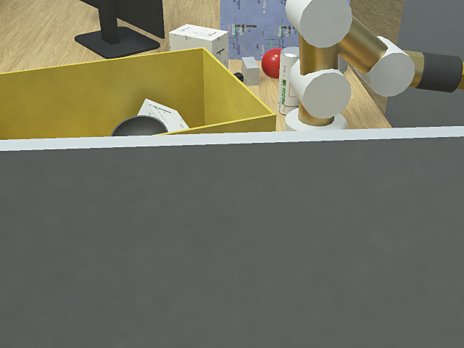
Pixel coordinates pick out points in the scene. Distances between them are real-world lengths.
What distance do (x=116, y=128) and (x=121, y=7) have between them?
0.68 meters

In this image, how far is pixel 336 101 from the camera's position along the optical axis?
96.7 cm

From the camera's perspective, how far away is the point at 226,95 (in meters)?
0.90

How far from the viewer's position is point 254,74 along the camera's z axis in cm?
124.3

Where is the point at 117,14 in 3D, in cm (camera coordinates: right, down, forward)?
(-30.8, -42.7, 144.2)

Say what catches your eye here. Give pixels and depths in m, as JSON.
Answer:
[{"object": "monitor", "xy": [127, 37], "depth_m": 1.524}]

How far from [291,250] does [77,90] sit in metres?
0.55

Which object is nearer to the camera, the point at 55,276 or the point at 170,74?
the point at 55,276

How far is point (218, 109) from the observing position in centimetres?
95.6

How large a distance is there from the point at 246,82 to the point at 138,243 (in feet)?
2.59

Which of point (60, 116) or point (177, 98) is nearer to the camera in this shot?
point (60, 116)

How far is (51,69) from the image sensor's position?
889mm

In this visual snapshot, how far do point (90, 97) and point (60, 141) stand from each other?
485 mm

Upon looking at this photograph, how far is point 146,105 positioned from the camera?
0.94 m

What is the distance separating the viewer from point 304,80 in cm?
95.9

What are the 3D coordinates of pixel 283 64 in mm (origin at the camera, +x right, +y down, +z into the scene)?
(103, -218, 1066)

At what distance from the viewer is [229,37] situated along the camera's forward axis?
1374 millimetres

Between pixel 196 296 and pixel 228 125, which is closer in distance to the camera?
pixel 196 296
